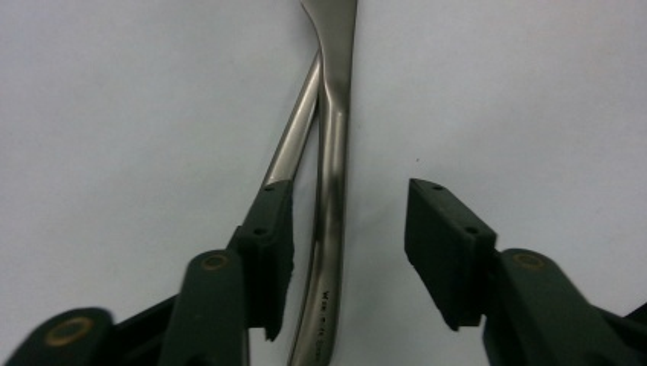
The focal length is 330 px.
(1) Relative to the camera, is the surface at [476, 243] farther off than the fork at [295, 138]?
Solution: No.
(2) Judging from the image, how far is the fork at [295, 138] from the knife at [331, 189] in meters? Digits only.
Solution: 0.024
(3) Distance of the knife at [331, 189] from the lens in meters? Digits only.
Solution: 0.123
